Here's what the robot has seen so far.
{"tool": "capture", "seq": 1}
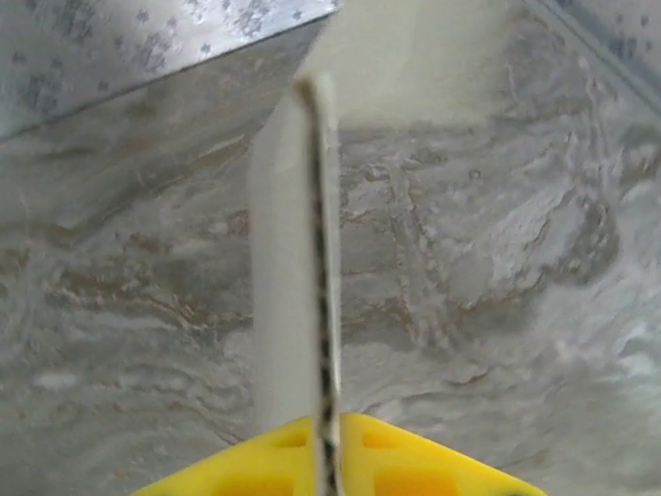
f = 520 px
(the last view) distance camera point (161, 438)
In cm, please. 40.6 centimetres
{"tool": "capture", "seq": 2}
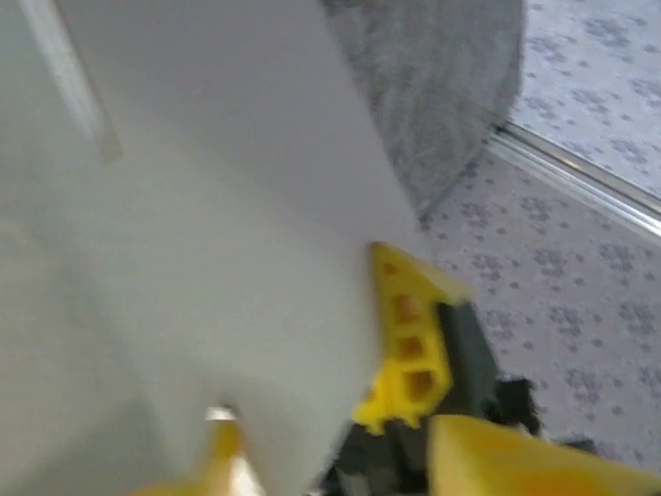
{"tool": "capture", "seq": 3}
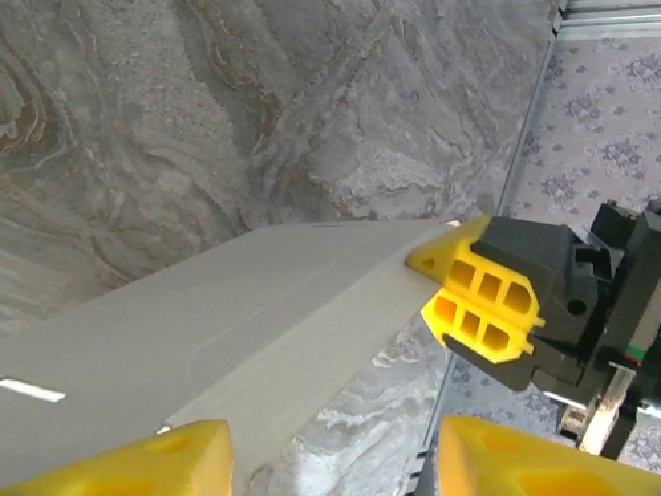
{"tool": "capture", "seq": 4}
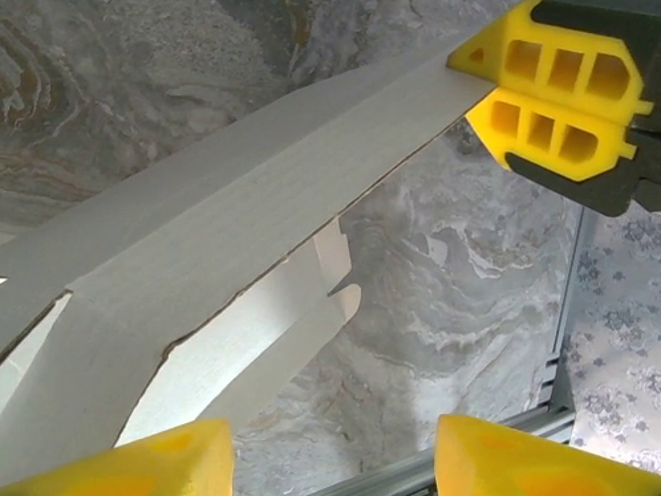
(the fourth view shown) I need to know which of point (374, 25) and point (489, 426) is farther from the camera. point (374, 25)
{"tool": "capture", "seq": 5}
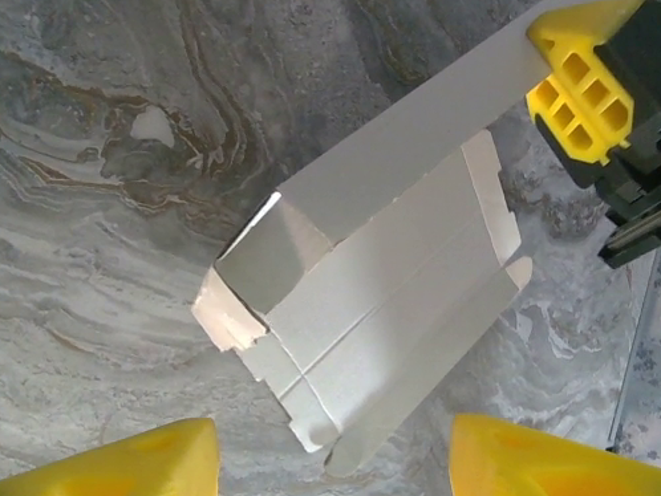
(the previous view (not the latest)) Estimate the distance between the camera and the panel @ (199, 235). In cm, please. 9.9 centimetres
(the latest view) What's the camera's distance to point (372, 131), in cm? 18.5 centimetres
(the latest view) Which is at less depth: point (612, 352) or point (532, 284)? point (532, 284)
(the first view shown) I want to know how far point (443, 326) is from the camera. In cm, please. 47.0 centimetres
